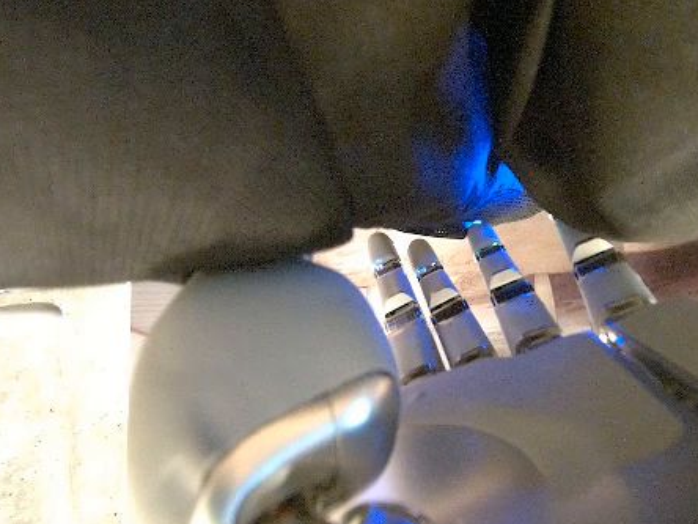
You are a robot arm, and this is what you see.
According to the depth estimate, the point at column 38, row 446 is 638 mm from the camera.
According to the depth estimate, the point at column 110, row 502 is 692 mm from the camera.
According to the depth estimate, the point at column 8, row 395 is 625 mm from the camera.
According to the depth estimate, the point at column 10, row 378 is 631 mm from the camera.
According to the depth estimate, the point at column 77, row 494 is 662 mm from the camera.
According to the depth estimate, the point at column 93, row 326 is 726 mm from the camera.
